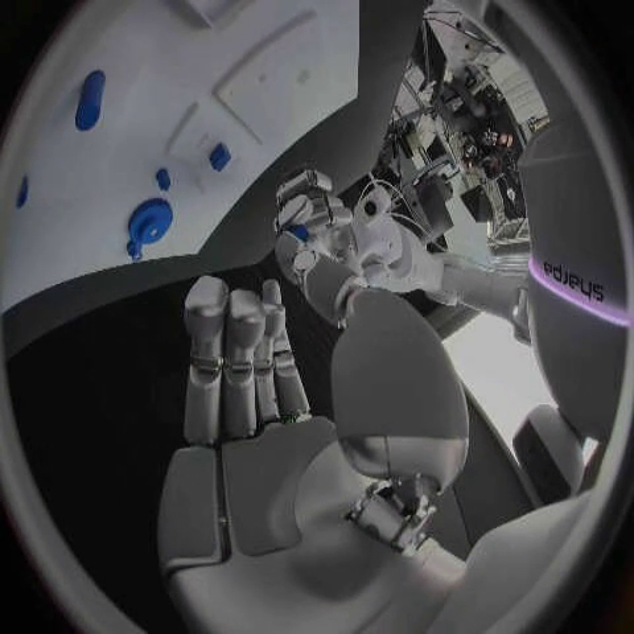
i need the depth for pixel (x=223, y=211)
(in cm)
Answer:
28.5
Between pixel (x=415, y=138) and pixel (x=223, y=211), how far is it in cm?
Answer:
149.0
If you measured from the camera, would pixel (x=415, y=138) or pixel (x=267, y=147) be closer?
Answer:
pixel (x=267, y=147)
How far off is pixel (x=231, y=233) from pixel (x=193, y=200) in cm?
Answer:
18.9
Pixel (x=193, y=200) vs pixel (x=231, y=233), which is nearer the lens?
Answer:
pixel (x=193, y=200)
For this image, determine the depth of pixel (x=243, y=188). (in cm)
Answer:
26.6
